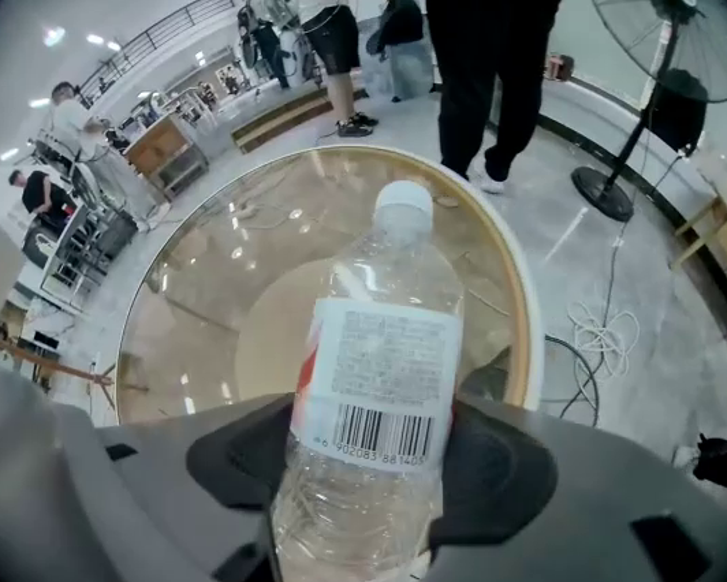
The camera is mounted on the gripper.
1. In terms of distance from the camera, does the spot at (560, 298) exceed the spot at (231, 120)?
No
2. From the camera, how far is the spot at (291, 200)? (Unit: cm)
Roughly 39.0 cm
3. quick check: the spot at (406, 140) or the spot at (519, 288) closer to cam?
The spot at (519, 288)
